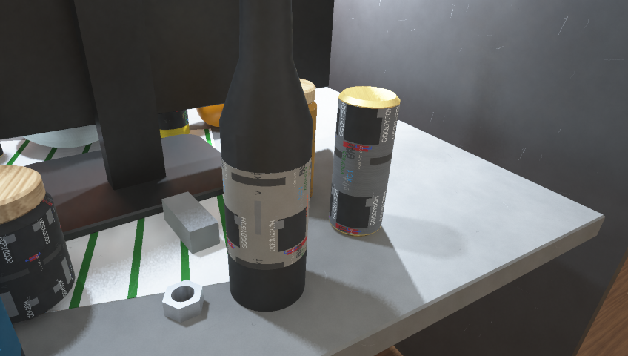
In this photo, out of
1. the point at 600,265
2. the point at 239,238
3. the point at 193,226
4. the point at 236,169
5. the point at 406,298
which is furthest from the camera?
the point at 600,265

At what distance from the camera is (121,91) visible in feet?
1.263

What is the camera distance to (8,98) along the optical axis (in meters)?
0.355

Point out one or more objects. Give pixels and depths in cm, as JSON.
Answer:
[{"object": "monitor", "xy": [115, 93], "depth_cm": 38.2}, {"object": "nut", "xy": [180, 294], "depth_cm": 30.0}, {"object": "block", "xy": [191, 222], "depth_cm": 35.2}, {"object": "can", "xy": [362, 159], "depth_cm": 34.3}]

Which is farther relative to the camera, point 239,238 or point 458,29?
point 458,29

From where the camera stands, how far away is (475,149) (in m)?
0.677

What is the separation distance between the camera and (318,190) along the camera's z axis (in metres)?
0.461

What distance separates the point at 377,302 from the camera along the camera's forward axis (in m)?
0.311

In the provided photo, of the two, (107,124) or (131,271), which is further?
(107,124)

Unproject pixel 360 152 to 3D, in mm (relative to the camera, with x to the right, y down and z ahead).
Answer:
(39, -22, 341)

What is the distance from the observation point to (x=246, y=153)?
0.238m

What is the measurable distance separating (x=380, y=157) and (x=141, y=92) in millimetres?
243

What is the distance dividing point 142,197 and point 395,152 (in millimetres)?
337

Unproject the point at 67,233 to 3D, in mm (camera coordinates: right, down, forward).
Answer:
(-217, 49, 353)

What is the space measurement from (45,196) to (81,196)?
0.137 m

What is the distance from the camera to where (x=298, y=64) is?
53.2 centimetres

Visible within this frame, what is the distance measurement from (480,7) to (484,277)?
45.3 centimetres

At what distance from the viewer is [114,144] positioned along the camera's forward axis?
40.1cm
